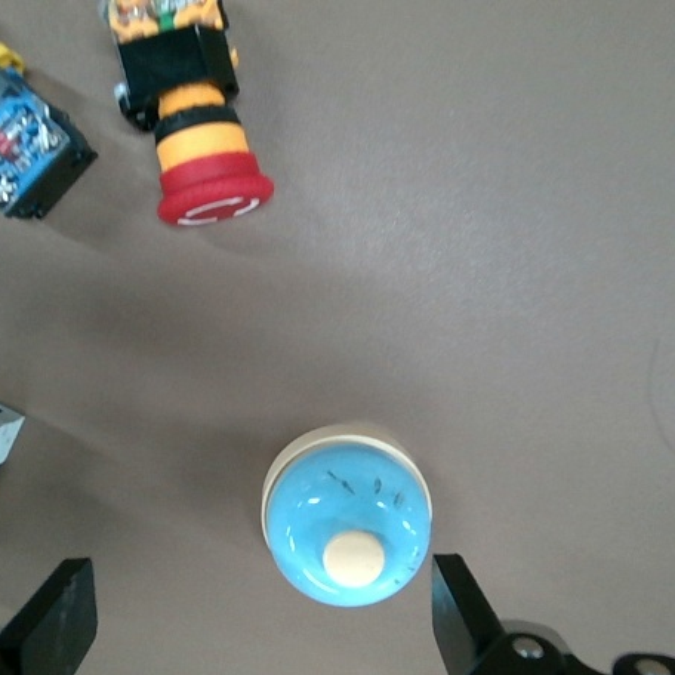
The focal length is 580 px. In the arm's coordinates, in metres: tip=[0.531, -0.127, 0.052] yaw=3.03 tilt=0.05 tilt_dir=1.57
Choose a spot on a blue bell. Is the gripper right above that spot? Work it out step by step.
Blue bell: at (348, 515)
Going straight down, the gripper lands at: (267, 514)
Error right in the picture ≈ 0.027 m
Error up in the picture ≈ 0.004 m
Picture right, in the arm's axes = (cos(yaw), sin(yaw)) = (cos(3.03), sin(3.03)) = (-0.994, 0.111)
Picture up, in the arm's axes = (-sin(yaw), cos(yaw)) = (-0.111, -0.994)
Move = error right * picture right + error up * picture up = 0.027 * (-0.994, 0.111) + 0.004 * (-0.111, -0.994) = (-0.027, -0.001) m
Target = tip + move = (0.531, -0.127) + (-0.027, -0.001) = (0.504, -0.128) m
Length of the move = sqrt((-0.027)^2 + (-0.001)^2) = 0.027 m
Lined up (within 0.02 m)? 0.027 >= 0.02, so no
